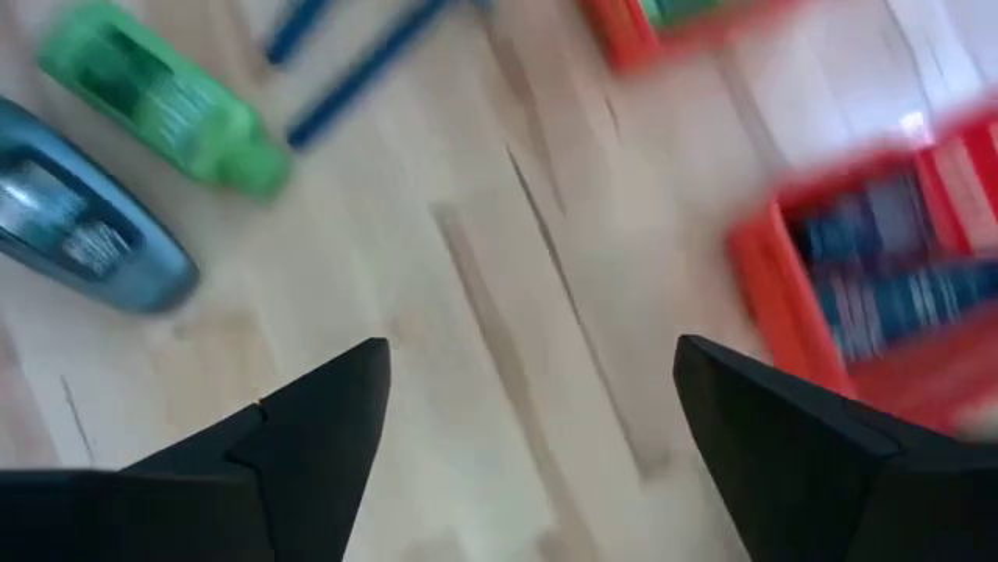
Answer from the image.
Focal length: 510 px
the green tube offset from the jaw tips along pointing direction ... 11 centimetres
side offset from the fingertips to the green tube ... left 14 centimetres
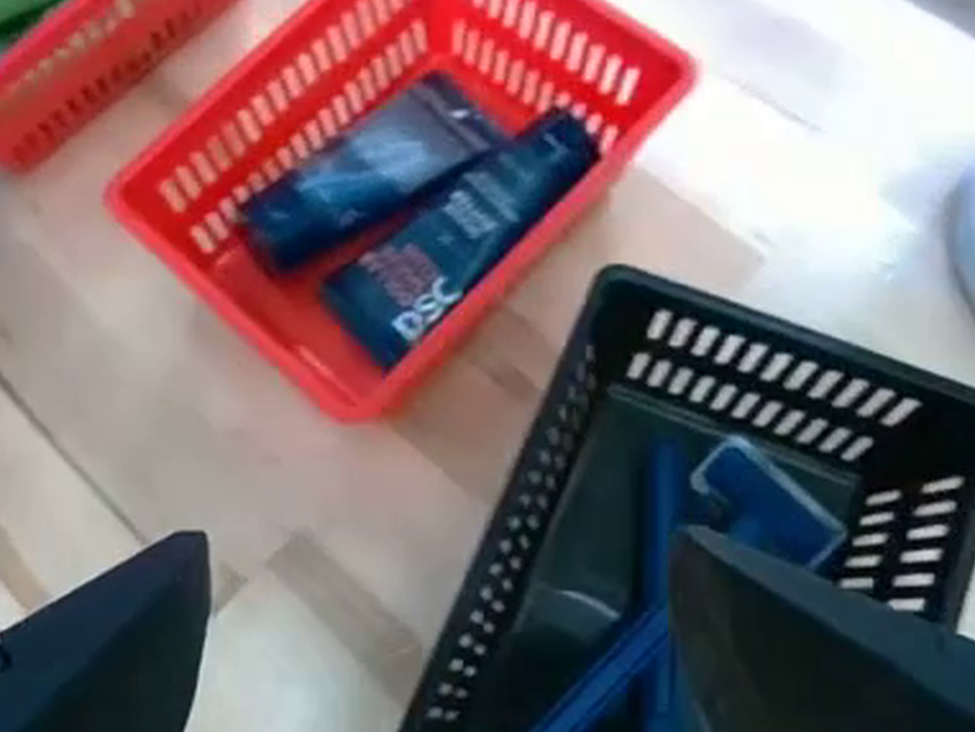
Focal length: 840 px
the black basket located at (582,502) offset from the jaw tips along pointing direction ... 15 centimetres
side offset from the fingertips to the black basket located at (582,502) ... right 5 centimetres
